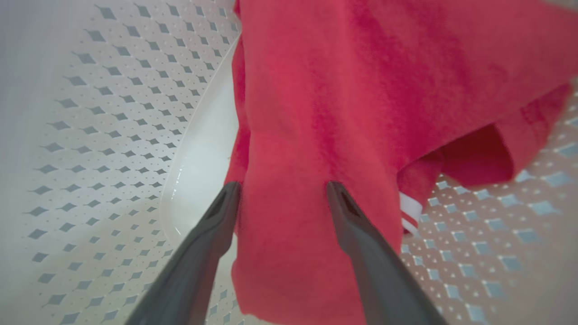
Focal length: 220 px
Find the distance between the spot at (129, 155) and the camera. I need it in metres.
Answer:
0.195
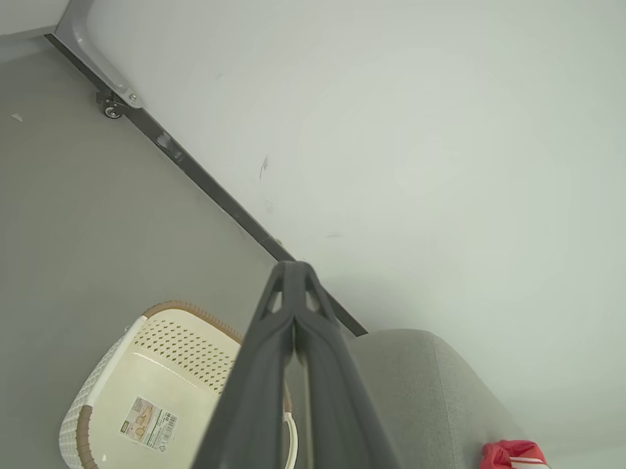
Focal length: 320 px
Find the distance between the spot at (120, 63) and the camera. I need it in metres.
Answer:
0.733
